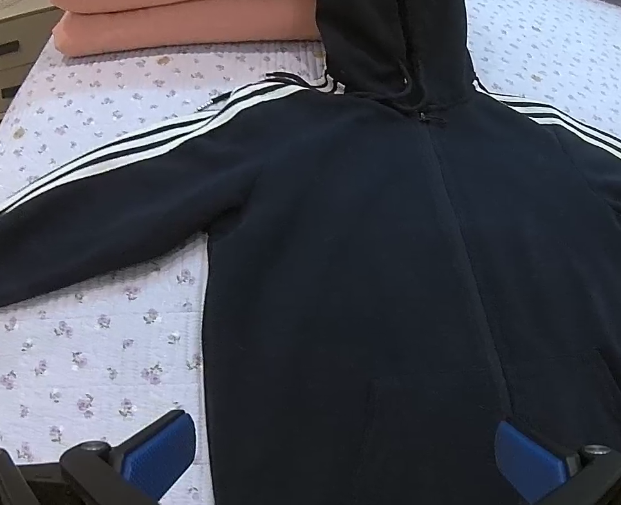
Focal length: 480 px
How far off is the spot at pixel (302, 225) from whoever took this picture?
Approx. 50.1 centimetres.
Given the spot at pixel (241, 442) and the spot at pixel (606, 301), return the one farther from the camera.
The spot at pixel (606, 301).
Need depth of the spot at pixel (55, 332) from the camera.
Approx. 39.6 centimetres.
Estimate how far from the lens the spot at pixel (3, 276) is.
Approx. 42.1 centimetres.
